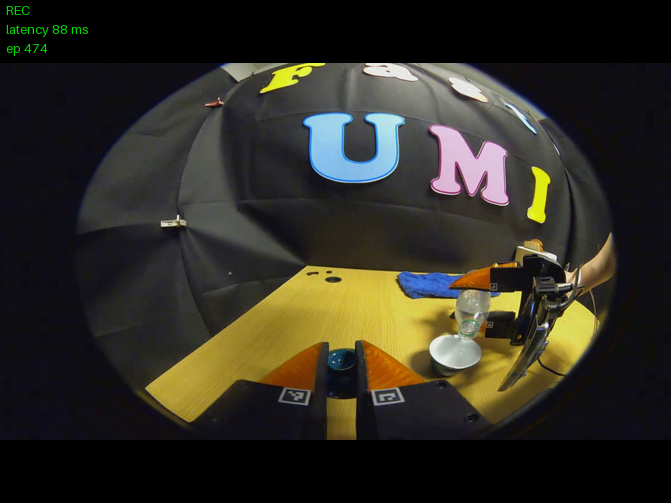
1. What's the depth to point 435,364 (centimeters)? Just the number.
16.6
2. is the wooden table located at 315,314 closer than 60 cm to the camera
Yes
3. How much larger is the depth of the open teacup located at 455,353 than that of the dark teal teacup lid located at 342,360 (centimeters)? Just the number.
6.2
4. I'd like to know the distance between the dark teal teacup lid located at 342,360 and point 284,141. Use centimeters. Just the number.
67.5
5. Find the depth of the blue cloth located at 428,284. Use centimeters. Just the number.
47.3
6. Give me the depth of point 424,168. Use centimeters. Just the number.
47.3
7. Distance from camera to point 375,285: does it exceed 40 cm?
Yes
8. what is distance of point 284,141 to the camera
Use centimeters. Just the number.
49.9
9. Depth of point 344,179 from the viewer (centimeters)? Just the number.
52.7
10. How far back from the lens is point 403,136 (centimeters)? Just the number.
43.9
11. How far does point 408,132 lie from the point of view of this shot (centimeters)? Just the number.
42.9
